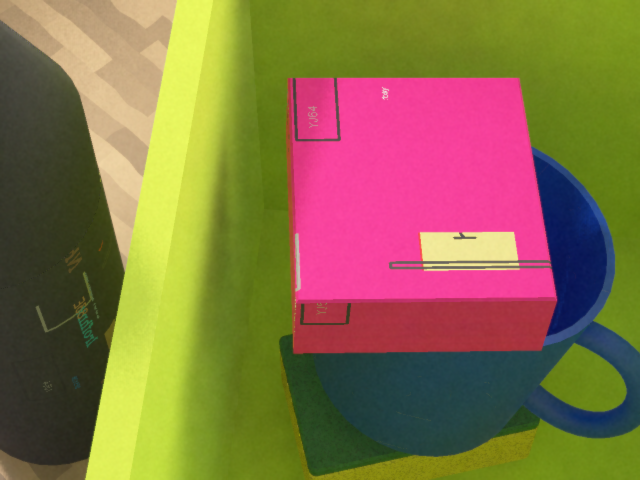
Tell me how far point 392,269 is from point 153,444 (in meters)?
0.091

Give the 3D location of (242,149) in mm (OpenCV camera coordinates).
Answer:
(-30, -34, 536)

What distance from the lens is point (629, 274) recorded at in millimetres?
625

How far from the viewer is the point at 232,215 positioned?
521 millimetres

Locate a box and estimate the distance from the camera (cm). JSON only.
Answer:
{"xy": [414, 217], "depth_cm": 43.3}

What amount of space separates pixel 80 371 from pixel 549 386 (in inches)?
7.92

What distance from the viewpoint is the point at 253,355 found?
60.5 cm

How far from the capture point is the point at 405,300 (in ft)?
1.362

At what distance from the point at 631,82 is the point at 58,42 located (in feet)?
0.976

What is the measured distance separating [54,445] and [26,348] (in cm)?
8.6

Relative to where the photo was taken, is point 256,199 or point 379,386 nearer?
point 379,386

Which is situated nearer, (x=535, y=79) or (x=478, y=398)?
(x=478, y=398)

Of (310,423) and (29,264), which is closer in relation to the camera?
(29,264)

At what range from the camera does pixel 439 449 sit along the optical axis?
20.64 inches

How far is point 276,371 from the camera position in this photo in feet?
1.972

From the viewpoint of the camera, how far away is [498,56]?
1.748ft

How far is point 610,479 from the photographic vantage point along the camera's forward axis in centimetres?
57.6

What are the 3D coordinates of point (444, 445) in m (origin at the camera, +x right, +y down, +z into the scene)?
(0.046, 0.076, 0.521)
